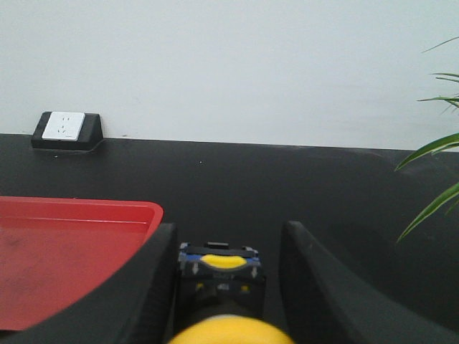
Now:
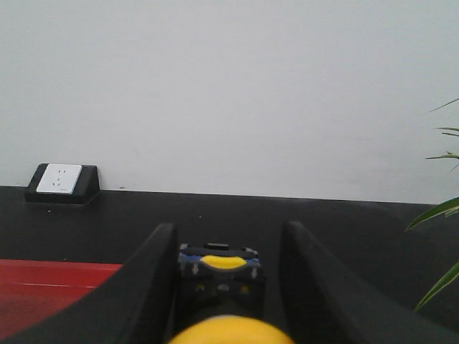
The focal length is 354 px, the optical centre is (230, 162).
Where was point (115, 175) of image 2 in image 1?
[118, 123]
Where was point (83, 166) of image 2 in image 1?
[86, 114]
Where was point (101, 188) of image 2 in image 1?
[104, 135]
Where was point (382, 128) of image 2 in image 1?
[379, 76]
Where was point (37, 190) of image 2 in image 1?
[43, 136]
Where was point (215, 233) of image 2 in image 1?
[216, 176]
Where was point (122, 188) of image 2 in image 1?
[124, 135]
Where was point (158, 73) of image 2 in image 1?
[157, 19]
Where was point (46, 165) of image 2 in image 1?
[49, 113]
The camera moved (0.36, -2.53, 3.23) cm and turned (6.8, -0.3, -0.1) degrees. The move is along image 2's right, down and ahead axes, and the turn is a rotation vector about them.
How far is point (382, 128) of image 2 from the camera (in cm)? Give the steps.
In image 1: (379, 76)
Lens distortion: small
With the camera's turn undone = (379, 76) rotated by (-6.8, 0.3, 0.1) degrees = (378, 120)
Parallax in y = 120 - 128 = -8 px, too small to triangulate
Estimated depth: about 86.0 cm
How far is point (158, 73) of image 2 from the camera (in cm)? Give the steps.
In image 1: (157, 19)
Lens distortion: small
With the camera's turn undone = (157, 19) rotated by (-6.8, 0.3, 0.1) degrees = (162, 66)
Parallax in y = 66 - 73 = -7 px, too small to triangulate
Estimated depth: about 83.2 cm
